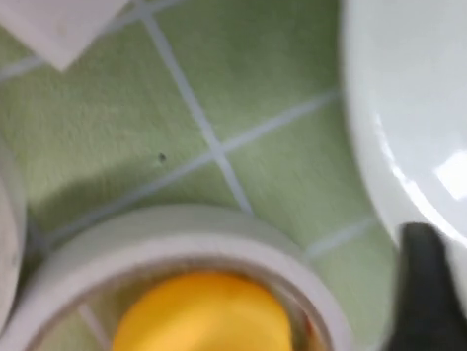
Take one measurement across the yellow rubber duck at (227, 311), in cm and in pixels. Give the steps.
Physical span ≈ 4.0 cm
Endpoints: (127, 311), (284, 311)
Apparent span = 284 - 127 = 157 px
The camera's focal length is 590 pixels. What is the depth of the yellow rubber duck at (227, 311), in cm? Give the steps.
Depth = focal length × physical span / apparent span = 590 × 4.0 / 157 = 15.0 cm
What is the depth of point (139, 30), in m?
0.15
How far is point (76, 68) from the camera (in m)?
0.14
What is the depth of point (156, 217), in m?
0.15
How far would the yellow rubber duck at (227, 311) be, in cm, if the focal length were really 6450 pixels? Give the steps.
Depth = focal length × physical span / apparent span = 6450 × 4.0 / 157 = 164.3 cm
